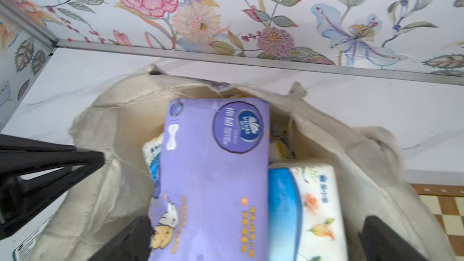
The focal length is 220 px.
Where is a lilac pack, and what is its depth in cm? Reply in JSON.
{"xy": [207, 213], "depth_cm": 16.9}
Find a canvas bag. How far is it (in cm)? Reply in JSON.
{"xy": [122, 120], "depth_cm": 21.8}
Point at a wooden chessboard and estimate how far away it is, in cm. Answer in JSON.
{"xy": [458, 205], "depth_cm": 34.8}
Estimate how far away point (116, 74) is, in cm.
59.5
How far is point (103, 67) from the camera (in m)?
0.611
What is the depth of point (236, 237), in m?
0.163
